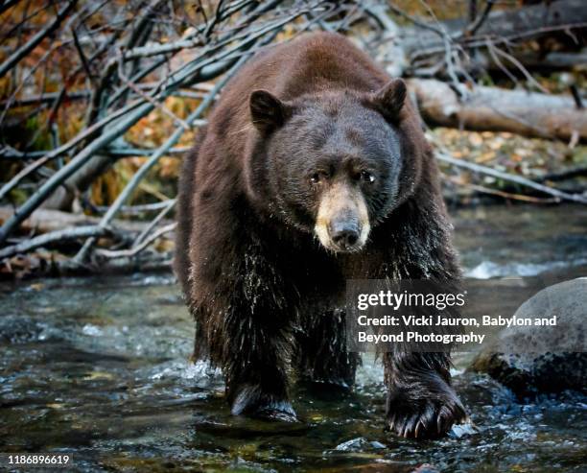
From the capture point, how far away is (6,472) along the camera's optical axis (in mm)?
3748

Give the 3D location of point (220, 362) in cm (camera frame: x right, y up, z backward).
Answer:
(-44, -76, -533)

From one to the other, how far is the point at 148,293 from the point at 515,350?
431 cm

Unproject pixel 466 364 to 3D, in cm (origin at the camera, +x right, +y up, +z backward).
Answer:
(119, -88, -606)

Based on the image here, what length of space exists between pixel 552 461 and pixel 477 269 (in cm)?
532

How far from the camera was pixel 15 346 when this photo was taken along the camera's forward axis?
21.6ft

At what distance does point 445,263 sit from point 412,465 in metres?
1.38

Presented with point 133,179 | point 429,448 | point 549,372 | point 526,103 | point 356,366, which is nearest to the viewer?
point 429,448

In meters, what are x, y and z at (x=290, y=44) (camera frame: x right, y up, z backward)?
(-0.02, 1.20, -5.50)

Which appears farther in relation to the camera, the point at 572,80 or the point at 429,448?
the point at 572,80

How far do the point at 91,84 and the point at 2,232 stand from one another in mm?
1804

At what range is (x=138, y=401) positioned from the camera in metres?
5.18

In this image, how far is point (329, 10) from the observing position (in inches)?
281

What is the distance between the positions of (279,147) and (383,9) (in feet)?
20.7

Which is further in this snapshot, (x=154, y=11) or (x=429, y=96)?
(x=429, y=96)

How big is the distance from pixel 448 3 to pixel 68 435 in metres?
12.5

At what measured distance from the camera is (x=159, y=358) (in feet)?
21.4

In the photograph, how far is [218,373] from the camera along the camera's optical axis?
6.21 meters

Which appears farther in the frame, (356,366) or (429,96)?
(429,96)

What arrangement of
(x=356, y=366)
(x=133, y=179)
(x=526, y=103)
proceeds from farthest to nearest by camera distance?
(x=526, y=103), (x=133, y=179), (x=356, y=366)

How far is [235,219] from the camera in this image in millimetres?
4930

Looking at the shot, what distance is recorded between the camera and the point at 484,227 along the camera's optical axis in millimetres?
11383

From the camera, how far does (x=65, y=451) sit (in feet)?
13.6
